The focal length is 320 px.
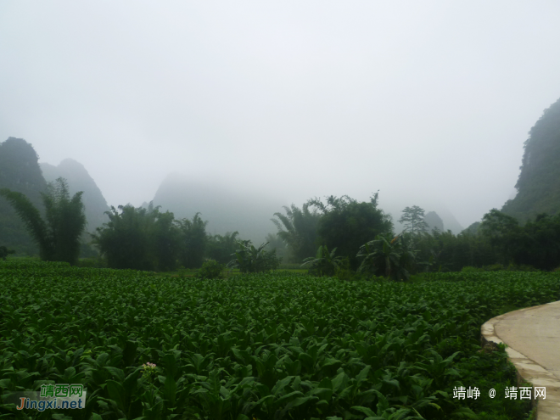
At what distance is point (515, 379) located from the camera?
9.49ft

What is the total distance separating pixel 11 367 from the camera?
2.56 meters

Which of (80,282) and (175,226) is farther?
(175,226)

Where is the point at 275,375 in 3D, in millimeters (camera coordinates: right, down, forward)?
(-34, 1222, 2393)

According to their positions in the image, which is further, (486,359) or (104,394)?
(486,359)

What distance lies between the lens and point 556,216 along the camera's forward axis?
25487 millimetres

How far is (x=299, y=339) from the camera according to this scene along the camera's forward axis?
140 inches

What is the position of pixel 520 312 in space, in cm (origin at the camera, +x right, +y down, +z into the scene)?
(426, 182, 570)

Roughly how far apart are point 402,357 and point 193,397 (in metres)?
2.03

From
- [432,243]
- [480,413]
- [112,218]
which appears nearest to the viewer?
[480,413]

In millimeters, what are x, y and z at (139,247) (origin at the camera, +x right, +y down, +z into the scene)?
(-11149, 2977, 25869)

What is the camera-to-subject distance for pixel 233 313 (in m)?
4.84

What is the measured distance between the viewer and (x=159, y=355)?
122 inches

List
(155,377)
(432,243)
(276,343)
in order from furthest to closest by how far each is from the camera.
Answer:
(432,243)
(276,343)
(155,377)

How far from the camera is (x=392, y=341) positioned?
10.1ft

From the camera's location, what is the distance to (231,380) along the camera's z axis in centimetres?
228

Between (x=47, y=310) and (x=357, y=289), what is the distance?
6077 millimetres

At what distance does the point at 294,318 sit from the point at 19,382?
2790mm

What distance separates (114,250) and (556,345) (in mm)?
26927

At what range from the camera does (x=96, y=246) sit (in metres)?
26.5

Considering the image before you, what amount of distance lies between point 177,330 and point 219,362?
946mm

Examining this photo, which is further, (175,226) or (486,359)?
(175,226)

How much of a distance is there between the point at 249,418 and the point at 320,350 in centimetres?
88
